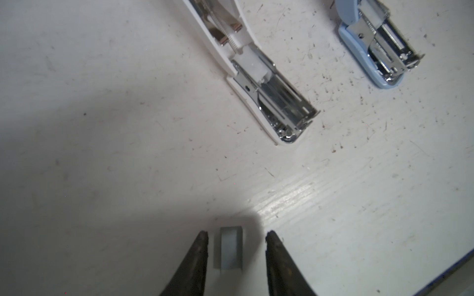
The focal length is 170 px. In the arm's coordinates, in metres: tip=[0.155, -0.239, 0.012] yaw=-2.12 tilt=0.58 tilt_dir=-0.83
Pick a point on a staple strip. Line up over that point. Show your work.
Staple strip: pixel (231, 248)
Going straight down, the gripper lands at: (233, 238)
Error right in the picture ≈ -0.001 m
Error up in the picture ≈ -0.005 m
Picture right, in the arm's axes = (cos(yaw), sin(yaw)) = (cos(-2.12), sin(-2.12)) = (-0.522, -0.853)
Picture up, in the arm's axes = (-sin(yaw), cos(yaw)) = (0.853, -0.522)
Move = error right × picture right + error up × picture up = -0.001 × (-0.522, -0.853) + (-0.005) × (0.853, -0.522) = (-0.004, 0.003) m
New position = tip + move = (0.155, -0.239) + (-0.004, 0.003) = (0.151, -0.236) m
Distance to move = √((-0.004)² + 0.003²) = 0.005 m
Lined up before moving (within 0.02 m)? 0.005 < 0.02, so yes
